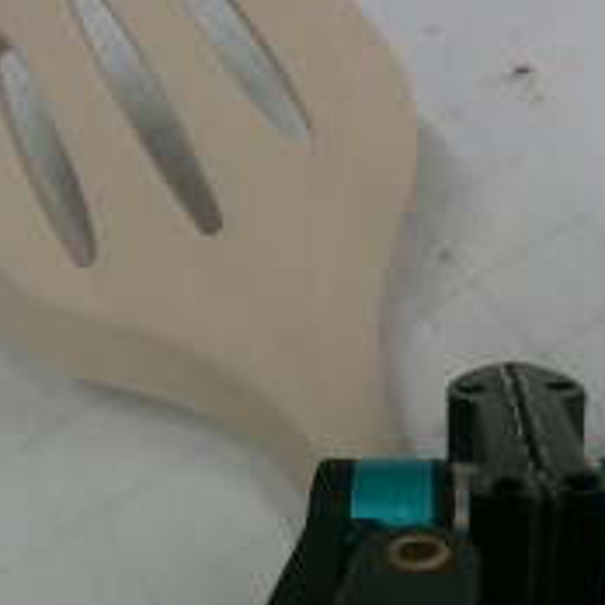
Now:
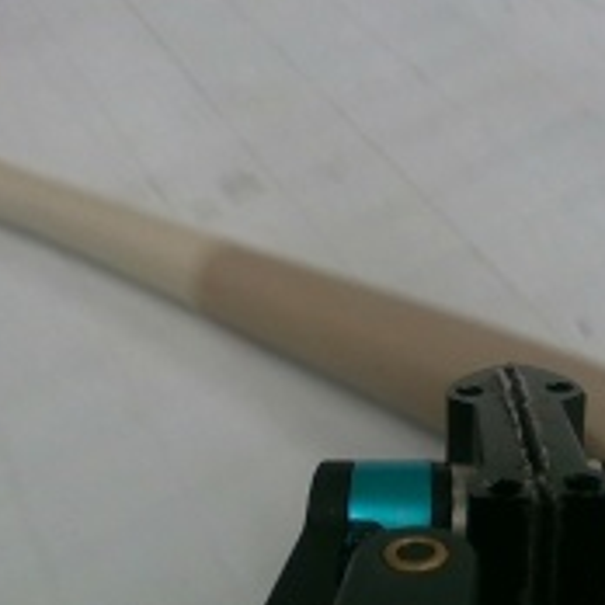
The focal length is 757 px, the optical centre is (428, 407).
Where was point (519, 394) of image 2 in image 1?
on the gripper
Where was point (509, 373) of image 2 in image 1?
on the gripper
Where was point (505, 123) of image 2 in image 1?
out of view
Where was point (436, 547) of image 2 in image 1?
on the gripper
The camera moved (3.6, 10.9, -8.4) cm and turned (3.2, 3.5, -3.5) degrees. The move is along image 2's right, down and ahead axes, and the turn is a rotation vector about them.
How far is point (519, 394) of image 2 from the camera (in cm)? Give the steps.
Match in image 1: it moves with the camera, so can't triangulate
Depth ~ 9.4 cm
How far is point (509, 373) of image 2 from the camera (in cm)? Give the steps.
Match in image 1: it moves with the camera, so can't triangulate
Depth ~ 9.9 cm
